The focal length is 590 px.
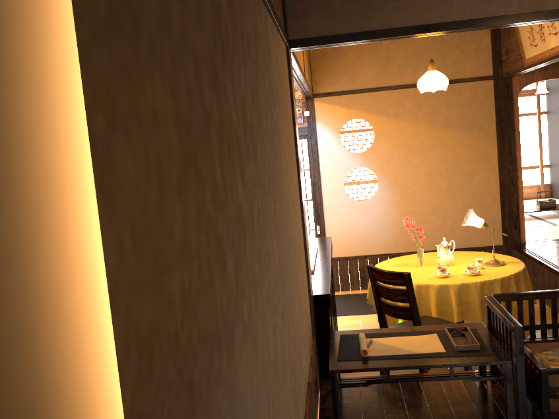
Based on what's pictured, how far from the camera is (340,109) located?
7162mm

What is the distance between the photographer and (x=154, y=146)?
73cm

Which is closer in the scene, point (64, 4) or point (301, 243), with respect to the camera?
point (64, 4)

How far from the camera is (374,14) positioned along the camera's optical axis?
327 centimetres

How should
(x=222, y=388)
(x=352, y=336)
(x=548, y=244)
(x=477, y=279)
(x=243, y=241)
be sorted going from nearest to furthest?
(x=222, y=388) → (x=243, y=241) → (x=352, y=336) → (x=477, y=279) → (x=548, y=244)

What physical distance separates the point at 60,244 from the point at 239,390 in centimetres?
65

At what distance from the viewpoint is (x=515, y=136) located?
7009 mm

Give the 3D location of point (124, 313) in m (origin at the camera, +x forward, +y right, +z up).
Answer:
(0.59, -0.16, -0.10)

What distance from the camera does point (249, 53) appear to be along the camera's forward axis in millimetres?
1688

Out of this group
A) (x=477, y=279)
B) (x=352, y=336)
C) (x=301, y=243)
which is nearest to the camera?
(x=301, y=243)

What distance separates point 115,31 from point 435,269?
15.8 feet

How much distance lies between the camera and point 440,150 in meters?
7.11

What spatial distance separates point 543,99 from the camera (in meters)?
15.0

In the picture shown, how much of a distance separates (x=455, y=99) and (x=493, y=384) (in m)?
4.45

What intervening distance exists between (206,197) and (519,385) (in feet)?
7.85

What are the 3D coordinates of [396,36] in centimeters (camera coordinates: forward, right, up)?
(327, 66, 97)

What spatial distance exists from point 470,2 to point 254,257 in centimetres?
242

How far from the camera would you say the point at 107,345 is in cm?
70

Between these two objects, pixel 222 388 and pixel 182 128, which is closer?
pixel 182 128

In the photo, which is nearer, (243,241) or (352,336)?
(243,241)

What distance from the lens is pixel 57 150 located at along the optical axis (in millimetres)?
608

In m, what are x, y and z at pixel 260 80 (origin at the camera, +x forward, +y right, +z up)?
(1.91, -0.06, 0.42)

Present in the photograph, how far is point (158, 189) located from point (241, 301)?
55 cm
